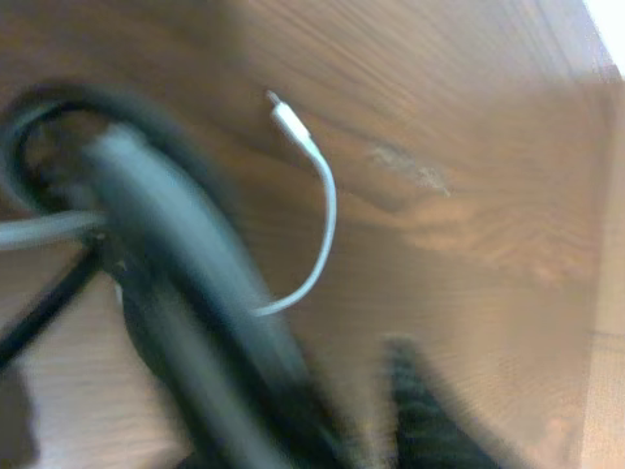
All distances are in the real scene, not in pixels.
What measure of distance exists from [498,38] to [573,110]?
8.18 inches

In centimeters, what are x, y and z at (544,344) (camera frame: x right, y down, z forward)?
(25.1, 11.9, 44.5)

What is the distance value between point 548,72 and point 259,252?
0.399m

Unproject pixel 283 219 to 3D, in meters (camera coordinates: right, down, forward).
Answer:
(-0.013, -0.007, 0.199)

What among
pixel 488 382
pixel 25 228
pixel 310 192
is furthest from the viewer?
pixel 488 382

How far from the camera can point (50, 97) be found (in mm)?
134

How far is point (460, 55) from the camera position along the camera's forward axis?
0.991ft

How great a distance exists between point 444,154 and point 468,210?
5.3 cm

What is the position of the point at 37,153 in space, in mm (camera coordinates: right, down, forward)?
(-84, -25, 132)

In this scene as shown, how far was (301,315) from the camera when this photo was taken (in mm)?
209

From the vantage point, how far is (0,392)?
12.9 cm

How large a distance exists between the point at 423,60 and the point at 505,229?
0.572 feet

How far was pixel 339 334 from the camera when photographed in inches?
8.94

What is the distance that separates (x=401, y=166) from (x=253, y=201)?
11.2 cm

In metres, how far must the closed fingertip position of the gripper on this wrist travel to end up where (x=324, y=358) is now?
0.128

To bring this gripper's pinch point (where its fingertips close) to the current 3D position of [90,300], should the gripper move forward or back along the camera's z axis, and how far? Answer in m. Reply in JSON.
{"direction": "forward", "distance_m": 0.050}

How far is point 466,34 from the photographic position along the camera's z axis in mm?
308

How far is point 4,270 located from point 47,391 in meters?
0.041

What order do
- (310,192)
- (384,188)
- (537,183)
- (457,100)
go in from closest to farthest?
(310,192)
(384,188)
(457,100)
(537,183)

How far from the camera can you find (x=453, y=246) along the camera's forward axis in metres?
0.305

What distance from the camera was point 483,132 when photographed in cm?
33.2

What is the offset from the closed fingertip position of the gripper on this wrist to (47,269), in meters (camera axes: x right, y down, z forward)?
(-0.087, -0.023, 0.041)

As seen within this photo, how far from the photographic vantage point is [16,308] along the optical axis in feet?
0.430

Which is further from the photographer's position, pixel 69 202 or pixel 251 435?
pixel 69 202

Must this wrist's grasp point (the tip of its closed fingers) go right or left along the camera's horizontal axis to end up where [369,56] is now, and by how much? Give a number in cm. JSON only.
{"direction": "right", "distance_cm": 2.9}

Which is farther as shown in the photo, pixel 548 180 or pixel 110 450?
pixel 548 180

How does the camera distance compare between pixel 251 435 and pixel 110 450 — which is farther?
pixel 110 450
